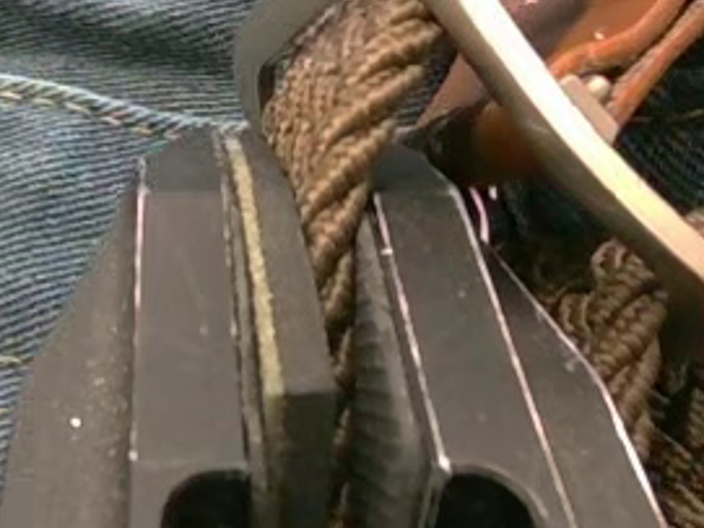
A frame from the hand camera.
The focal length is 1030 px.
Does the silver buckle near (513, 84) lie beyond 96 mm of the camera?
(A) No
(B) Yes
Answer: (A) No
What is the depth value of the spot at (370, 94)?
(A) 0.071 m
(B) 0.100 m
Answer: (A) 0.071 m
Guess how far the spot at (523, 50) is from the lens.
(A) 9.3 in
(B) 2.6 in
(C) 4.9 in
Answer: (B) 2.6 in
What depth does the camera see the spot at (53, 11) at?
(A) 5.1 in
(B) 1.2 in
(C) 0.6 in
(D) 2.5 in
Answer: (A) 5.1 in
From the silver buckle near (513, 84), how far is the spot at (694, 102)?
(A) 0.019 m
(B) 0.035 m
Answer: (B) 0.035 m
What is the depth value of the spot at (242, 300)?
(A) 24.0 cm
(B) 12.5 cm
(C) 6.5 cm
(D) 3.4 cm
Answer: (C) 6.5 cm
